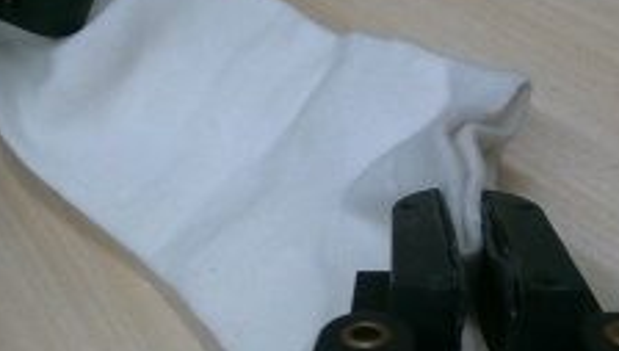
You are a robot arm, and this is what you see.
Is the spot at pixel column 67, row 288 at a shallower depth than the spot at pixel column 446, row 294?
no

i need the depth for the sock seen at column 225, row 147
around 16.3 centimeters

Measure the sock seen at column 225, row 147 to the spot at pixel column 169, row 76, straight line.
around 3.1 centimeters

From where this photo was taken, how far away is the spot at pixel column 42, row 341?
around 16.2 centimeters

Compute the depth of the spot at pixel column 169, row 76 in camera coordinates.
around 17.9 centimeters

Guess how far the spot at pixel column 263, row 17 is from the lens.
around 17.8 centimeters

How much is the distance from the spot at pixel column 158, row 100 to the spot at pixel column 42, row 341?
around 6.9 centimeters

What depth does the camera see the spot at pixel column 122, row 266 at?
around 16.5 centimeters

